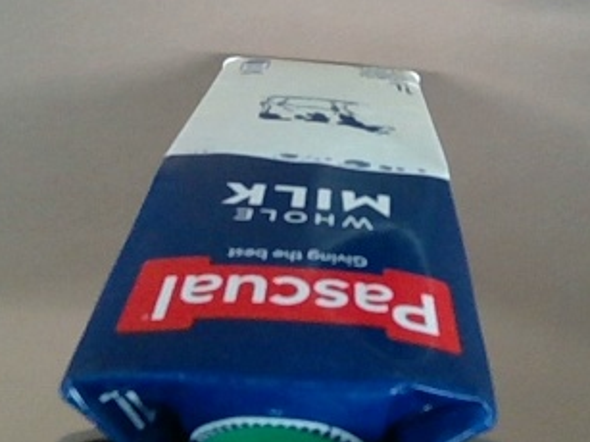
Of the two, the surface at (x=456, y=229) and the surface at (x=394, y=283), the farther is the surface at (x=456, y=229).
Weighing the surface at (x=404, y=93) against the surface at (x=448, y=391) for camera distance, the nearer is the surface at (x=448, y=391).
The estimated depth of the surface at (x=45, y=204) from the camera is 33.7 cm.
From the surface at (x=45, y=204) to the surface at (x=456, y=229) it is 23.0 cm.
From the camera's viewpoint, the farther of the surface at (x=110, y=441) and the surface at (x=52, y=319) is the surface at (x=52, y=319).
